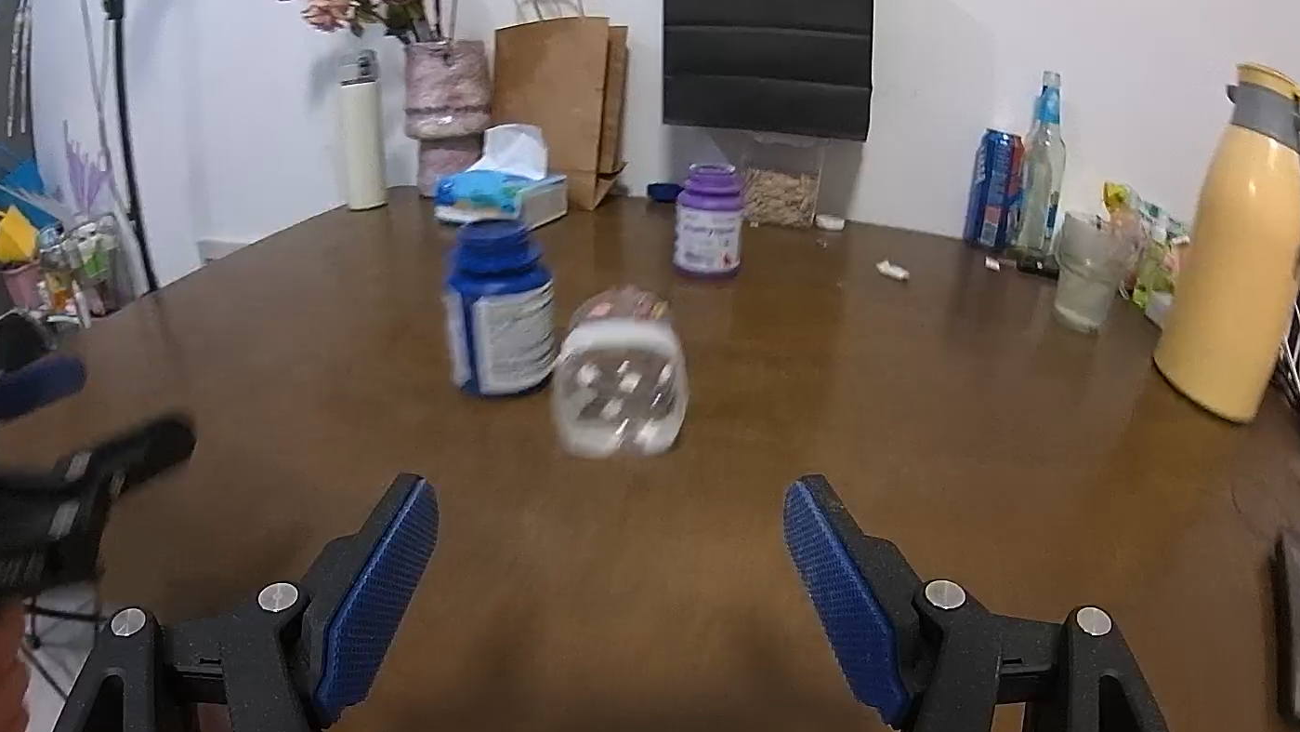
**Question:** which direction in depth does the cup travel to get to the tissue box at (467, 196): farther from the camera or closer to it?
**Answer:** farther

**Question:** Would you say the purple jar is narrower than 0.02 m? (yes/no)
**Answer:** no

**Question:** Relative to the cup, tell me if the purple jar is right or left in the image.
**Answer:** left

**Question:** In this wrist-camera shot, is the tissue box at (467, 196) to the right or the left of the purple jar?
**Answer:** left

